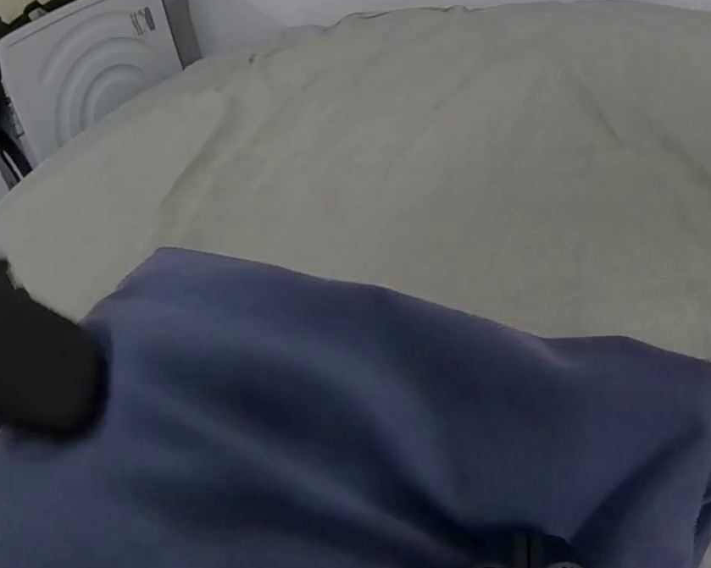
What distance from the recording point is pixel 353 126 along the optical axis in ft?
1.19

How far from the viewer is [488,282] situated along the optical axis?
183 mm

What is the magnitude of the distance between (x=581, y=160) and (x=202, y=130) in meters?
0.41

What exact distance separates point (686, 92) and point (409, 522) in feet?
1.15

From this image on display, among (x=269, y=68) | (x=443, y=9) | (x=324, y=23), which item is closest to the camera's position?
(x=269, y=68)

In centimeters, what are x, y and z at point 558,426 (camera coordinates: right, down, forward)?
(4.4, 3.2, 9.7)

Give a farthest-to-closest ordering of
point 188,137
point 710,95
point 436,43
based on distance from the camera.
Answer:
1. point 436,43
2. point 188,137
3. point 710,95

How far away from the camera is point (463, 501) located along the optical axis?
10.1cm

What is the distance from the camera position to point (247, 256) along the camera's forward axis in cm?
25.7

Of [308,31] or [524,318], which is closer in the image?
[524,318]

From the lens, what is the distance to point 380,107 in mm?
384

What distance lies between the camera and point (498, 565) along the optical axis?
0.267 ft

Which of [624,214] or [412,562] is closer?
[412,562]

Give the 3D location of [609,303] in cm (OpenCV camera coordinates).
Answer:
(8.9, 0.6, 15.3)

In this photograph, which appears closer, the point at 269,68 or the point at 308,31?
the point at 269,68

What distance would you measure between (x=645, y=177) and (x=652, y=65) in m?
0.22

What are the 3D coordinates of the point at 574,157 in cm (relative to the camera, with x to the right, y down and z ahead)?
(11.5, -7.3, 24.0)

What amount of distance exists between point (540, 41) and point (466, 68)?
4.61 inches

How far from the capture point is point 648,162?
21.6cm

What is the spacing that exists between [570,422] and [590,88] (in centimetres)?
31.3

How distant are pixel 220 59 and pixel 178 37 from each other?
2.056 ft

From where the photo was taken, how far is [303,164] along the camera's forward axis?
1.080 feet

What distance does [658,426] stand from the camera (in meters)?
0.09
